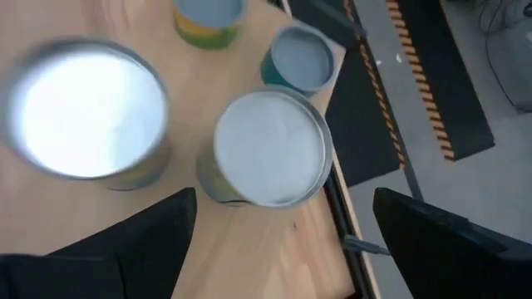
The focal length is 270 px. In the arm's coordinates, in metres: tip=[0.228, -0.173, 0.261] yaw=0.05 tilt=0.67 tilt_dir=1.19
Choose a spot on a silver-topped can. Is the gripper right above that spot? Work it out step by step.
Silver-topped can: pixel (270, 150)
Where the gripper would land: (265, 202)
Gap right in the image ~ 0.002 m
Gap up in the image ~ 0.027 m
Image right, in the arm's axes = (cos(yaw), sin(yaw)) = (cos(0.05), sin(0.05)) = (0.999, 0.050)
Image up, in the arm's axes = (-sin(yaw), cos(yaw)) = (-0.050, 0.999)
Move = gap right * image right + gap up * image up = 0.002 * (0.999, 0.050) + 0.027 * (-0.050, 0.999) = (0.001, 0.027) m
Target = tip + move = (0.228, -0.173) + (0.001, 0.027) = (0.229, -0.146) m
Distance to move = sqrt(0.001**2 + 0.027**2) = 0.027 m
Lined up (within 0.02 m)? 0.027 >= 0.02, so no
